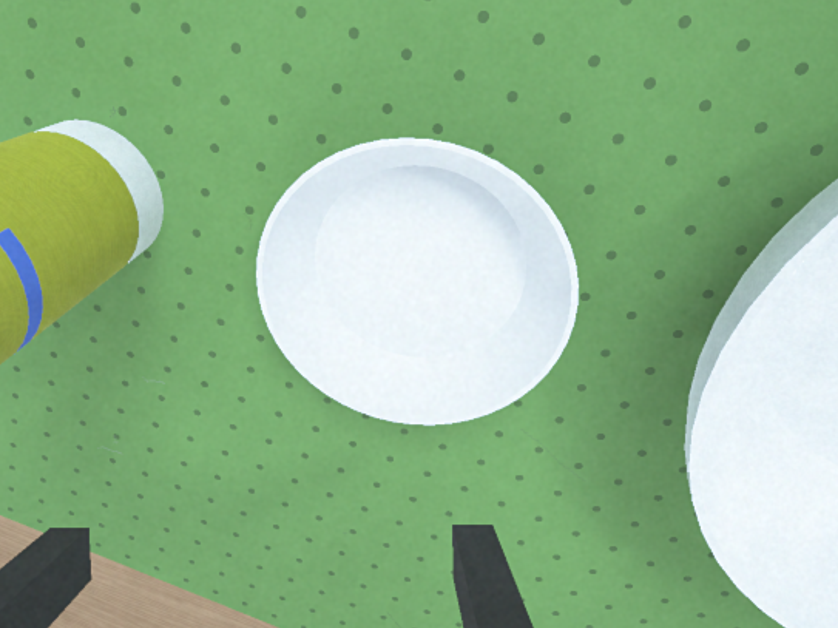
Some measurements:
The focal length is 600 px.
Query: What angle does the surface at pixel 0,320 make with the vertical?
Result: 0°
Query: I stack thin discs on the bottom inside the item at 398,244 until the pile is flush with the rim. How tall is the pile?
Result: 1.9 cm
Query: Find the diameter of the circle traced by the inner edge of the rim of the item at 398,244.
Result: 8.4 cm
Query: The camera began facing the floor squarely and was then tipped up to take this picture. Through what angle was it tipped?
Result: 31°
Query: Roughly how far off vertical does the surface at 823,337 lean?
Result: 90°
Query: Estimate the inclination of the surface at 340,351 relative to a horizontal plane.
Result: 60°
